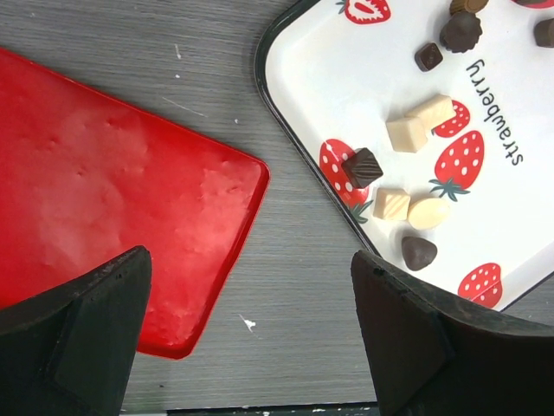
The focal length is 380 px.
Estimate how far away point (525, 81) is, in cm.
32.5
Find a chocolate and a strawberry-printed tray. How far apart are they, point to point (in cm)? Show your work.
Chocolate: pixel (362, 168), depth ≈ 30.9 cm
Strawberry-printed tray: pixel (519, 160), depth ≈ 34.7 cm
Gap across the image ≈ 16.0 cm
Depth gap = 34.7 − 30.9 = 3.8 cm
Distance = √(gap across the image² + depth gap²) = √(16.0² + 3.8²) = 16.4 cm
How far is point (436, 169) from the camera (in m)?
0.337
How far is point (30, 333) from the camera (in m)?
0.070
